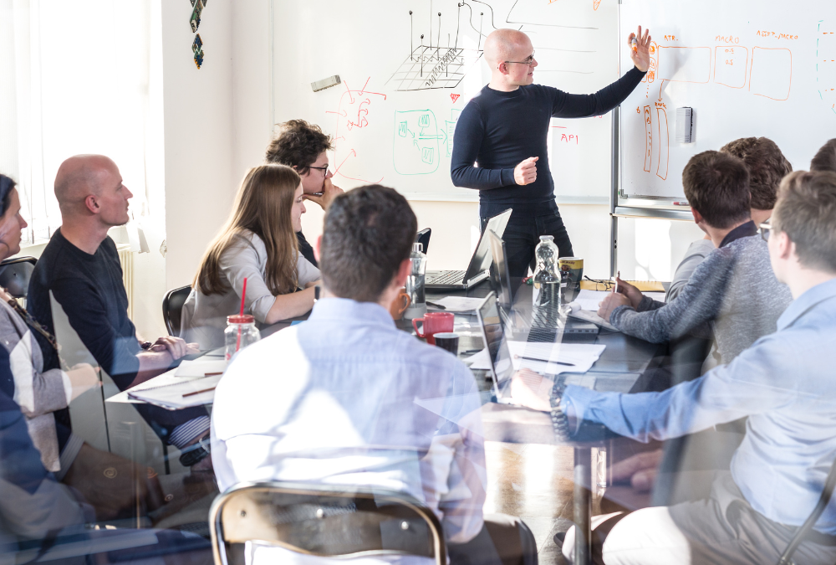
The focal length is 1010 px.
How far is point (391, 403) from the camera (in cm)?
182.2
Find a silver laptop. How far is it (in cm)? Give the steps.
Location: (497, 347)
Opposite edges: (486, 296), (507, 403)
Size in the image = sqrt((507 - 486)**2 + (403 - 296)**2) = 109 px
Actual size ~ 26.1 cm
Distance from the camera = focal length * actual size / size in the image = 1010 * 26.1 / 109 = 241.8 cm
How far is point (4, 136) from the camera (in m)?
3.10
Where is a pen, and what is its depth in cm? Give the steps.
Location: (543, 361)
Opposite edges: (514, 356), (574, 365)
Size in the image = sqrt((574 - 514)**2 + (365 - 356)**2) = 61 px
Actual size ~ 13.7 cm
Distance from the camera = focal length * actual size / size in the image = 1010 * 13.7 / 61 = 226.8 cm
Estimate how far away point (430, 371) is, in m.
1.85
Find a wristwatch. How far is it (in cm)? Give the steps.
Location: (559, 411)
Opposite edges: (557, 378), (562, 440)
Size in the image = sqrt((562 - 557)**2 + (440 - 378)**2) = 62 px
Actual size ~ 12.5 cm
Distance from the camera = focal length * actual size / size in the image = 1010 * 12.5 / 62 = 203.6 cm
